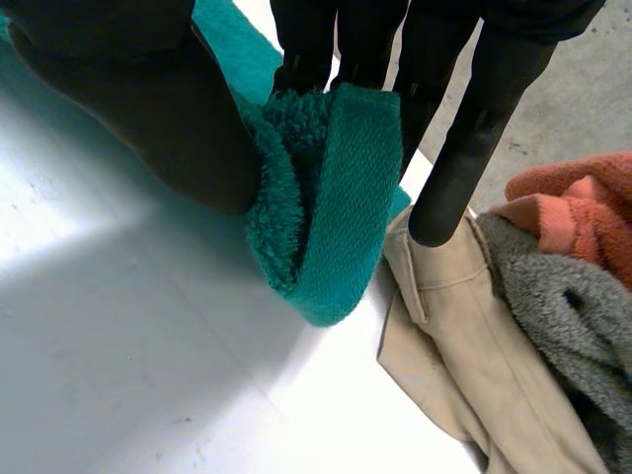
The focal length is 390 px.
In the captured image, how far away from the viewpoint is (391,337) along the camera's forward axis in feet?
0.769

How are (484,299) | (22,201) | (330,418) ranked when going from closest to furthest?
1. (22,201)
2. (330,418)
3. (484,299)

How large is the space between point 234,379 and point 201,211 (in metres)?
0.087

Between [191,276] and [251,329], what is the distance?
0.036 m

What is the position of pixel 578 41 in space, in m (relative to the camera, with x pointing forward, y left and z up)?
(0.505, -0.348, 0.251)

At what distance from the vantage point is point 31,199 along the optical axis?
0.146 metres

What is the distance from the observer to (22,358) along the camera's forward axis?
116mm

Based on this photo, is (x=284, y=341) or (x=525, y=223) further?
(x=525, y=223)

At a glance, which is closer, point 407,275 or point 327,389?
point 327,389

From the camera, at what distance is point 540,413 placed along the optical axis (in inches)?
8.18

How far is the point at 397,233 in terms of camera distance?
9.29 inches

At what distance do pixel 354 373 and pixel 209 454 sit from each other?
9.1cm

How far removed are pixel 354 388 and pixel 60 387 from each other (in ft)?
0.430

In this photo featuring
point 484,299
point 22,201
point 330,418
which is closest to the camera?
point 22,201

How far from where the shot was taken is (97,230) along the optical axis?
0.157 metres

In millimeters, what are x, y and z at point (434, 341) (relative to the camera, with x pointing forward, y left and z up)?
(225, -71, -62)

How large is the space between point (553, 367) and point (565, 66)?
1.566ft

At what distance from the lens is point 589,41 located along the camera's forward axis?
500 millimetres

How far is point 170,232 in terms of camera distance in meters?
0.181

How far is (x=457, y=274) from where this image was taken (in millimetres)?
213

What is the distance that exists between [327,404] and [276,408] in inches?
1.15

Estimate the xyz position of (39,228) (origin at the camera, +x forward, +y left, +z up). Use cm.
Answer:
(14.2, 10.0, 0.2)
